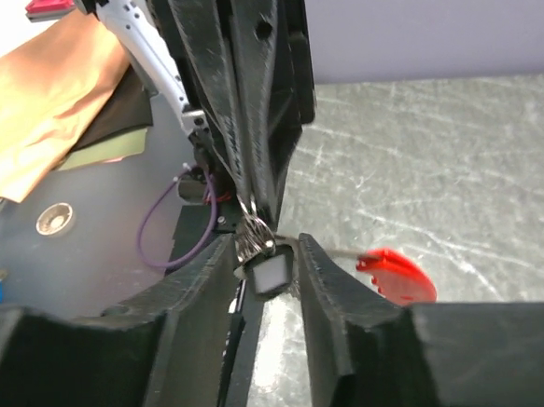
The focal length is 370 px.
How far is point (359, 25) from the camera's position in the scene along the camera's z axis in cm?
65.9

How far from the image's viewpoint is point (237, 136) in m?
0.15

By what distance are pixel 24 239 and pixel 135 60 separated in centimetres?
40.7

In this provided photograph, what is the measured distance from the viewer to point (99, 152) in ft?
2.41

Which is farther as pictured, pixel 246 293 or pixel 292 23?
pixel 246 293

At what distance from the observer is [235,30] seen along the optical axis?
0.509ft

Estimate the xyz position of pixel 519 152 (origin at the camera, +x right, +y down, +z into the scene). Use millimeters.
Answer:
(387, -80, 560)

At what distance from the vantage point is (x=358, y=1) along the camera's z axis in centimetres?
62.4

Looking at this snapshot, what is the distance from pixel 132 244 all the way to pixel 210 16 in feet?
1.64

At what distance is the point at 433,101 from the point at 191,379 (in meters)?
0.69

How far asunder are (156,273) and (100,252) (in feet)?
0.37

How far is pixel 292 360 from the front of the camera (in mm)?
449

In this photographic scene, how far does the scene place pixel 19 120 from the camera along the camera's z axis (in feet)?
2.46

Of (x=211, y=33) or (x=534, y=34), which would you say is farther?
(x=534, y=34)

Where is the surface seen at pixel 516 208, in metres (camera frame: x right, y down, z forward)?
(0.345, 0.006, 0.508)

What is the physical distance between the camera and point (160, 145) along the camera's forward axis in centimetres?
71.6

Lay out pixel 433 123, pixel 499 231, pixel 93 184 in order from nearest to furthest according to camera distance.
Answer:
pixel 499 231, pixel 433 123, pixel 93 184
